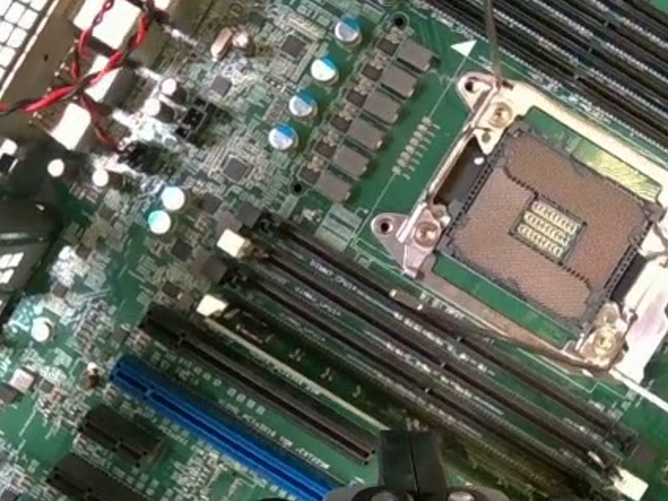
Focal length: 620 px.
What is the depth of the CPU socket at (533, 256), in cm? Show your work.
Actual size ≈ 7.9 cm
Edge pixels: (489, 327), (612, 130)
Apparent size = √((612 − 489)² + (327 − 130)²) = 232 px
Distance = focal length × actual size / apparent size = 620 × 7.9 / 232 = 21.1 cm
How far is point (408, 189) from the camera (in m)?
0.212
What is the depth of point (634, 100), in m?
0.210
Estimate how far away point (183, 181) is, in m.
0.214
